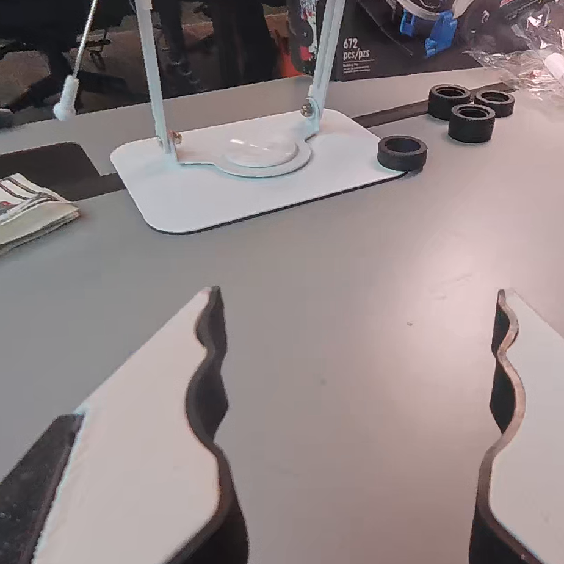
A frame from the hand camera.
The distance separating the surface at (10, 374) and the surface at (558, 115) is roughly 54.9 cm.
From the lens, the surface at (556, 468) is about 6.9 cm away.
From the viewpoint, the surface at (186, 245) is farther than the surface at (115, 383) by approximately 26.0 cm.
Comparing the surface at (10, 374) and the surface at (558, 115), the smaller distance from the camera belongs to the surface at (10, 374).
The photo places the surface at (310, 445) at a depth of 22.2 cm.
